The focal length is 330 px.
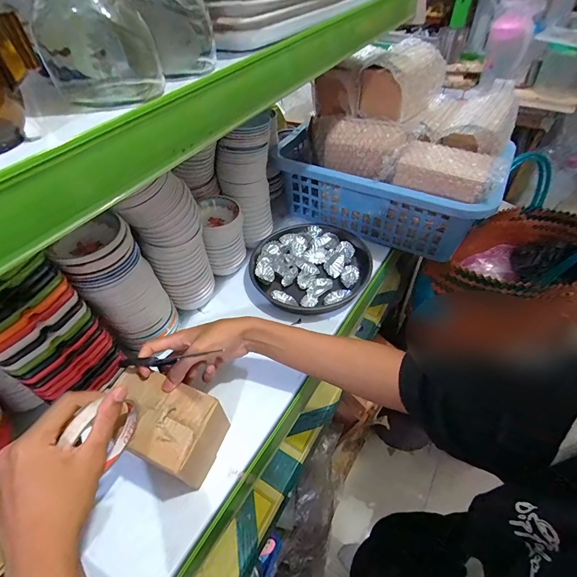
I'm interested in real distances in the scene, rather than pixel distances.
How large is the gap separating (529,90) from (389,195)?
1337mm

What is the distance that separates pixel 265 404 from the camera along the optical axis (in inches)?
18.11

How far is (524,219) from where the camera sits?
738 millimetres

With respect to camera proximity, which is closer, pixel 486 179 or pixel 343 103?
pixel 486 179

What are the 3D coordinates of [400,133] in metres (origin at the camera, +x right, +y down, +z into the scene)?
(0.181, -0.250, 0.528)

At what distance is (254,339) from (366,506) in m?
2.20

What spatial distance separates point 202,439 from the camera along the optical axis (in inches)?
14.03

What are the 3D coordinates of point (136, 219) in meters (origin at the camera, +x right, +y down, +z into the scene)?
(-0.190, -0.086, 0.410)

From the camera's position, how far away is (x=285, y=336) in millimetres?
421

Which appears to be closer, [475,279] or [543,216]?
[475,279]

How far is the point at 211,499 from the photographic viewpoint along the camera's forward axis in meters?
0.39

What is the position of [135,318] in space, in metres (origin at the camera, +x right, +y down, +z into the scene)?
(-0.210, 0.041, 0.449)

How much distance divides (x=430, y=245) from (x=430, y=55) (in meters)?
0.34

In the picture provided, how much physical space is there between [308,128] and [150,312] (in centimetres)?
51.4

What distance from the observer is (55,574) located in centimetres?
23.0

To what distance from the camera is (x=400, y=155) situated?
1.777 ft

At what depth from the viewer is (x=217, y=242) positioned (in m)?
0.56

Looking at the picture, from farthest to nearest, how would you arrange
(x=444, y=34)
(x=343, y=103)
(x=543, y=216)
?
(x=444, y=34) > (x=543, y=216) > (x=343, y=103)

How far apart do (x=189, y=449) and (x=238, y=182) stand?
1.411 feet

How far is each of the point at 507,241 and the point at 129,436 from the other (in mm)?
853

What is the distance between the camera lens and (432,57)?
0.59 m

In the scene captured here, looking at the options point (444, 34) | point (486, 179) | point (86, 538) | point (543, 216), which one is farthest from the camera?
point (444, 34)

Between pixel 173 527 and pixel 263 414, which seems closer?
pixel 173 527
